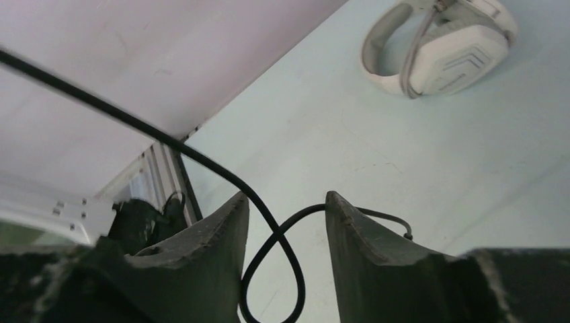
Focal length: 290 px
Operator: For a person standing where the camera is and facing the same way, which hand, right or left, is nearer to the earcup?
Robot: right
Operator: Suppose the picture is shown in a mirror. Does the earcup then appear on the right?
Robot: no
